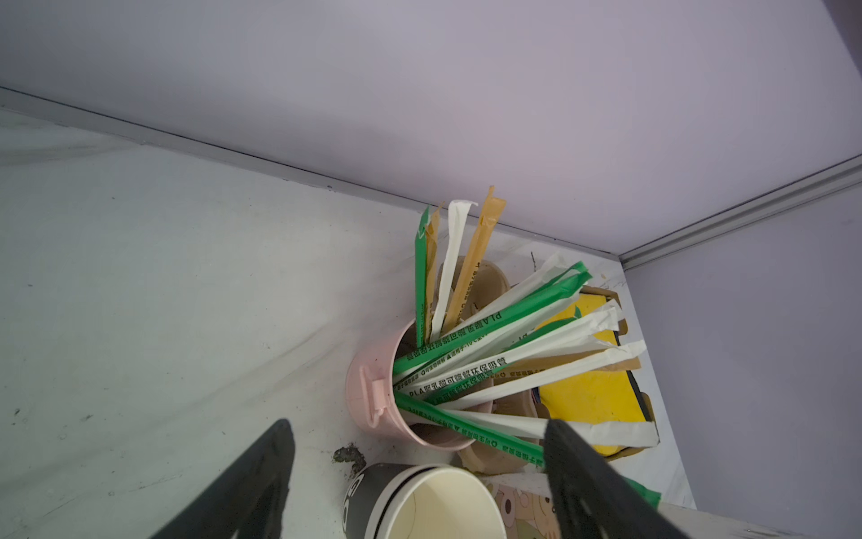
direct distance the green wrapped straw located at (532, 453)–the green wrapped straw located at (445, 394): 78 mm
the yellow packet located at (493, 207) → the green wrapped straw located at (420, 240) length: 62 mm
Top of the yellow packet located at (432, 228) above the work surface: 208 mm
